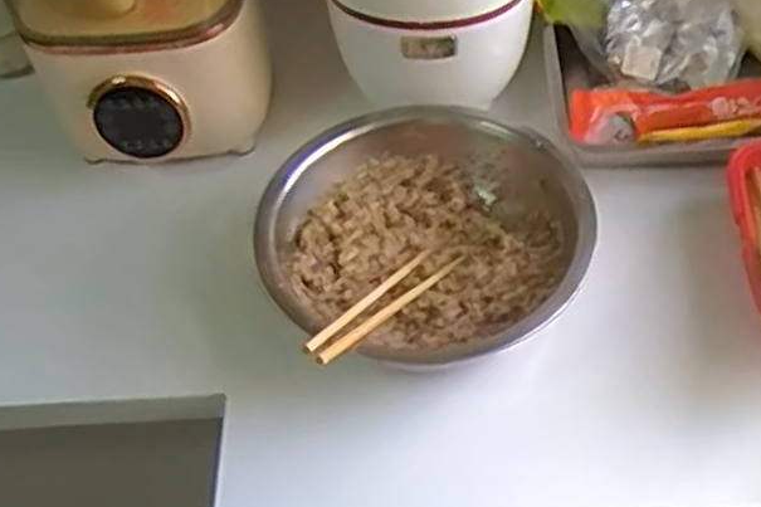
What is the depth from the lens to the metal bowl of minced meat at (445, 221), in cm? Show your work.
Opposite edges: (253, 236), (597, 236)
Actual size across the view ≈ 29.8 cm
Size in the image = 597 - 253 = 344 px
Focal length ≈ 900 px
Distance from the camera = focal length × actual size / size in the image = 900 × 29.8 / 344 = 78.0 cm
